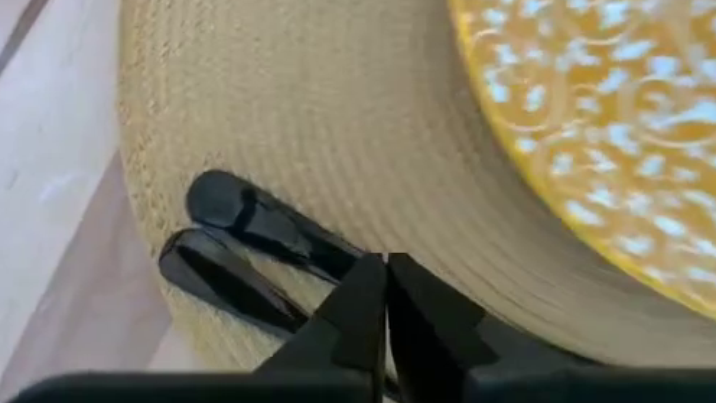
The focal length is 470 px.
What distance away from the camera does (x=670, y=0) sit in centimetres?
14.2

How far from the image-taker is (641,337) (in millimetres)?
145

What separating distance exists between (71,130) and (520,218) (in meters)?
0.150

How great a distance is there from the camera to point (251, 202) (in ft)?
0.473

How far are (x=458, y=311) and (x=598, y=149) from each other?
0.091 m

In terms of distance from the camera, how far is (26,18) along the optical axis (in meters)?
0.155

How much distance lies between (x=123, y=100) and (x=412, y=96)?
0.312 feet

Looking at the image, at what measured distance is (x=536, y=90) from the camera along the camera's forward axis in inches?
5.39

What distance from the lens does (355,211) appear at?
0.486ft

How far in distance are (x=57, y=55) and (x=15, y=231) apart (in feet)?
0.203

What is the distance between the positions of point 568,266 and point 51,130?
0.175 m

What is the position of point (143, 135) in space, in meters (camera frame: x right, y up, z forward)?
(-0.071, 0.022, 0.152)

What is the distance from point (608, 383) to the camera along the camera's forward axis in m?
0.036

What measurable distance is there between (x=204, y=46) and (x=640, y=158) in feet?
0.458

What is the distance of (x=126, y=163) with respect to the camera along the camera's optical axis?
151mm

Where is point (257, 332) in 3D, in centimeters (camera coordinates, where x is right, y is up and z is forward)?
(-3.2, -4.2, 14.9)

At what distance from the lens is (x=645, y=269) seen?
130 mm

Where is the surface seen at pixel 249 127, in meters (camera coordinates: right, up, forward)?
(-0.035, 0.024, 0.151)
